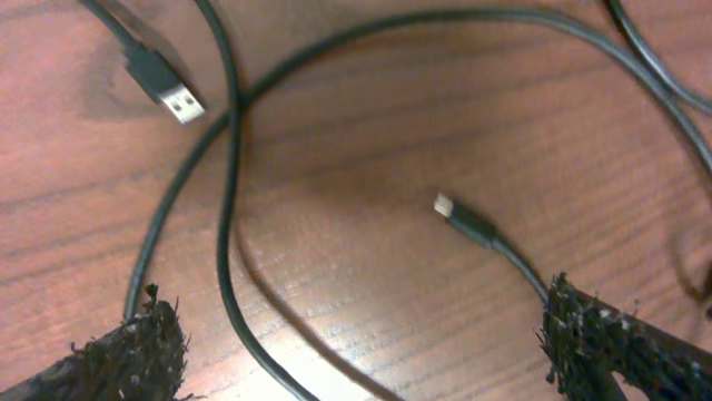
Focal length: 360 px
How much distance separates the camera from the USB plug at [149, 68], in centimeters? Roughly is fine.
That's 14 cm.
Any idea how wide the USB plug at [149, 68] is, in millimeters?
About 15 mm.
